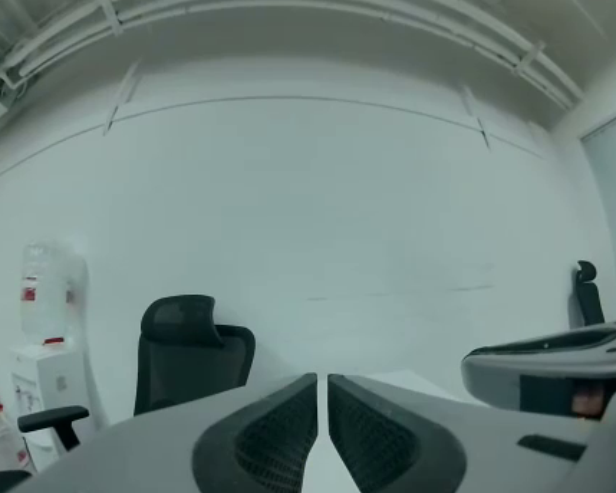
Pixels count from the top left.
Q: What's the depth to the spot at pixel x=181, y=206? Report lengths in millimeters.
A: ~908 millimeters
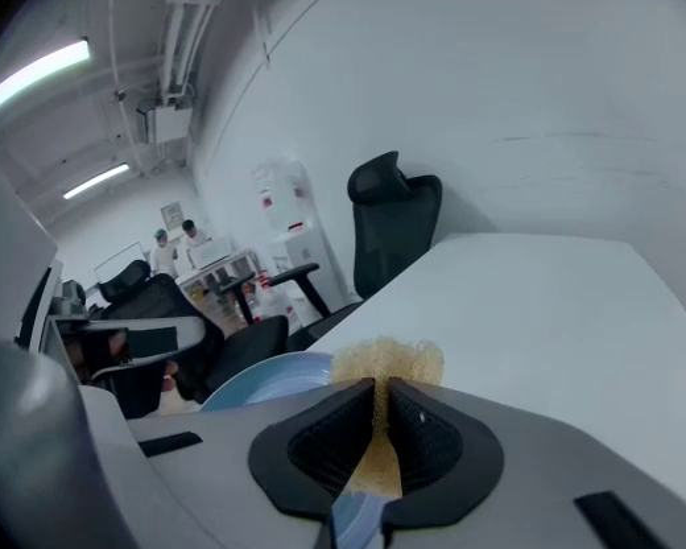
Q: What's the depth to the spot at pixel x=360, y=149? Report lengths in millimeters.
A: ~863 millimeters
